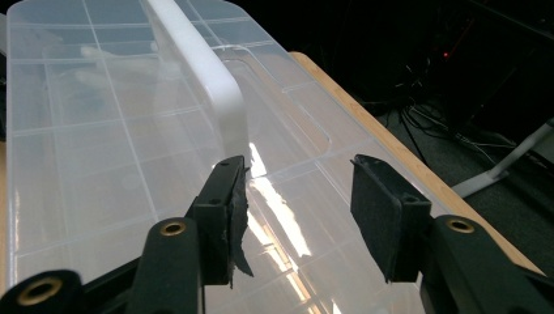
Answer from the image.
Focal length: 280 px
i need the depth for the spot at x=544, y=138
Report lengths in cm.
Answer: The spot at x=544, y=138 lies at roughly 122.3 cm from the camera.
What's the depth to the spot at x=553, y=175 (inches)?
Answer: The estimated depth of the spot at x=553, y=175 from the camera is 61.2 in.
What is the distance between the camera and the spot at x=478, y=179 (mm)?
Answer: The camera is separated from the spot at x=478, y=179 by 1428 mm.
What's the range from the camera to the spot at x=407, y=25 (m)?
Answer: The distance between the lens and the spot at x=407, y=25 is 1.365 m.
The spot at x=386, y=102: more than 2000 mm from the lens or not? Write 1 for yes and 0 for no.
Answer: 0
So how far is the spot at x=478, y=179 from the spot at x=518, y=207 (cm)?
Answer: The spot at x=478, y=179 and the spot at x=518, y=207 sit about 20.6 cm from each other.
